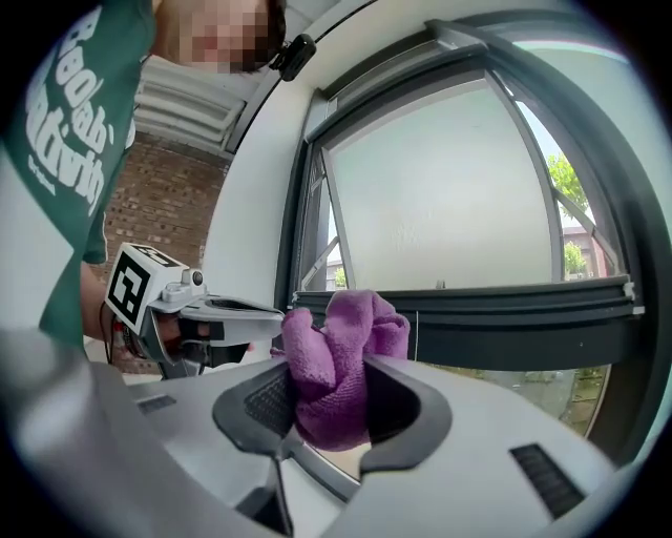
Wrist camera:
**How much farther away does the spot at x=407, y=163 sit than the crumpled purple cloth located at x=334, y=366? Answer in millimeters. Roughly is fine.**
379 millimeters

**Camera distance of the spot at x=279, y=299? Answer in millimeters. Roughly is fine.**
489 millimeters

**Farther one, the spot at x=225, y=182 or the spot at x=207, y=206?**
the spot at x=207, y=206

